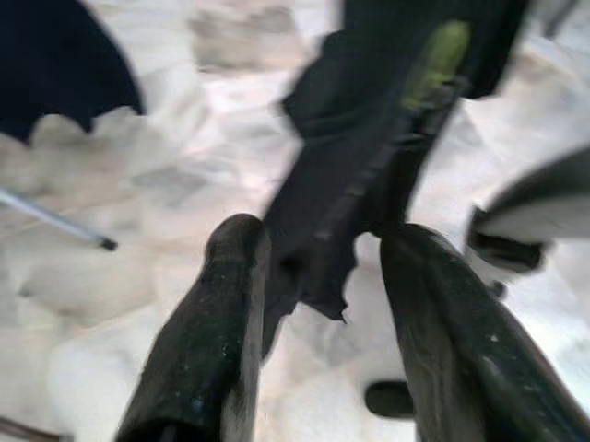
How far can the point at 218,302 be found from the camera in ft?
0.200

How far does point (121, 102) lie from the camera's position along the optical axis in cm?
88.4

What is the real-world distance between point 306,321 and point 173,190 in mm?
449

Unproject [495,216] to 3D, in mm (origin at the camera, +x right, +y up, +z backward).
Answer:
(225, 4, -424)

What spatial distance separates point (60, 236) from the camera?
2.934 feet

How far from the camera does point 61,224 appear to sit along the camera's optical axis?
2.618 ft

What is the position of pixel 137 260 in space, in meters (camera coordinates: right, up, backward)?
(-0.368, -0.092, -0.862)

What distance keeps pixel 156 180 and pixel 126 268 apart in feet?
0.731

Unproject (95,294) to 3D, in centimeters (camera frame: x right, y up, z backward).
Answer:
(-45.8, -16.8, -84.6)

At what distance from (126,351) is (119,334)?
0.132 ft

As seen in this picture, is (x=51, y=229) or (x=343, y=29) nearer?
(x=343, y=29)

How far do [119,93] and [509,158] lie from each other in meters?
0.918

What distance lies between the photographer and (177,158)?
94.1cm

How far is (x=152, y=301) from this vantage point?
0.832 metres

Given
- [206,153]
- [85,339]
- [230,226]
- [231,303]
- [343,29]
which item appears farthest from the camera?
[206,153]

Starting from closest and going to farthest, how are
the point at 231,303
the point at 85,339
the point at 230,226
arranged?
the point at 231,303, the point at 230,226, the point at 85,339

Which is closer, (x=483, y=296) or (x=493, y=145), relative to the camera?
(x=483, y=296)

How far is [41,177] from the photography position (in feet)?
3.117

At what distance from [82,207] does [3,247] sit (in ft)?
0.680

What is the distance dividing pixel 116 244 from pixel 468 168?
84.8 centimetres

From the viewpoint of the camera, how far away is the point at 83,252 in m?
0.877

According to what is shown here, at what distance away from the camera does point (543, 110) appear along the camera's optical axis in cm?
91.7
